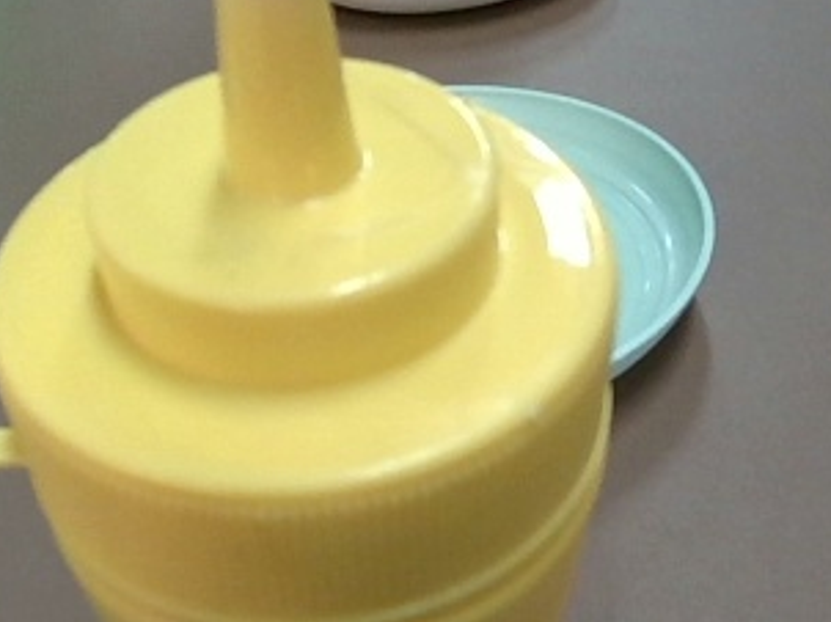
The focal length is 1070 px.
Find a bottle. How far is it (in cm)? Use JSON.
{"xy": [301, 320], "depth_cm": 8.5}
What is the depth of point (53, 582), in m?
0.287
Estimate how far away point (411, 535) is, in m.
0.090
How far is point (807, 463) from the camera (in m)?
0.295
